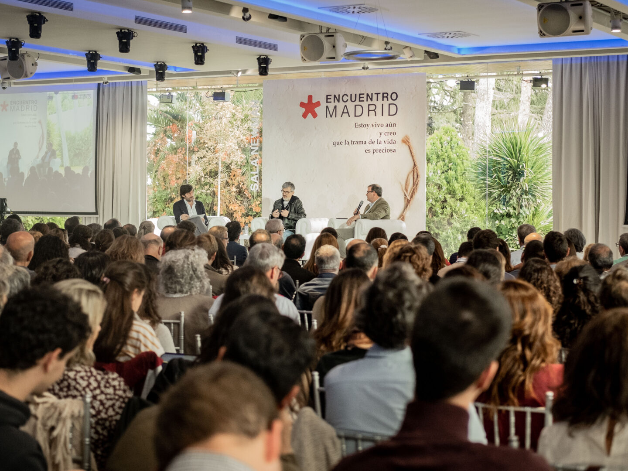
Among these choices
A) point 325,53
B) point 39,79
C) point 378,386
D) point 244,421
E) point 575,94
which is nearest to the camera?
point 244,421

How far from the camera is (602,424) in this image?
5.93 feet

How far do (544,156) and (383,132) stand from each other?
10.1ft

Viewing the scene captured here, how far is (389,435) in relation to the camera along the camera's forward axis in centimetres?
200

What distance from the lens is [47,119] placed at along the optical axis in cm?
1287

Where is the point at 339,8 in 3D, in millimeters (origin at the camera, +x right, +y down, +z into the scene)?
(282, -2506, 7952)

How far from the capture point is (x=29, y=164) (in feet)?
42.7

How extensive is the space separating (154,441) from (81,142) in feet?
41.1

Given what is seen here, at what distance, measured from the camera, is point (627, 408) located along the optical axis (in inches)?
69.4

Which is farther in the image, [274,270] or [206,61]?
[206,61]

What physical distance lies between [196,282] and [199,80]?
9.00 meters

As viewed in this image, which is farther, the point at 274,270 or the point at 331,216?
the point at 331,216

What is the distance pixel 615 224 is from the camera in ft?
32.7

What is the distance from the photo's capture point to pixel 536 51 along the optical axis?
9681 mm

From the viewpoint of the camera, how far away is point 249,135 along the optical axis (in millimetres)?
14604

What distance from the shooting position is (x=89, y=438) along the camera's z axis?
209 cm

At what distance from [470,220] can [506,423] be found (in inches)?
408

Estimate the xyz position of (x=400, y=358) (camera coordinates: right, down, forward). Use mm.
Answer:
(253, 360, 2112)

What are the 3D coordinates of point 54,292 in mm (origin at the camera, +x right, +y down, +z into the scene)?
(-720, 159, 1981)

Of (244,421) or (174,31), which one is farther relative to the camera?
(174,31)

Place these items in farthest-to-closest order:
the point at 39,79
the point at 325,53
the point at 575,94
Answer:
the point at 39,79 > the point at 575,94 > the point at 325,53

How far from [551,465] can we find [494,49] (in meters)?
9.11

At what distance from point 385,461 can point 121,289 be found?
199 cm
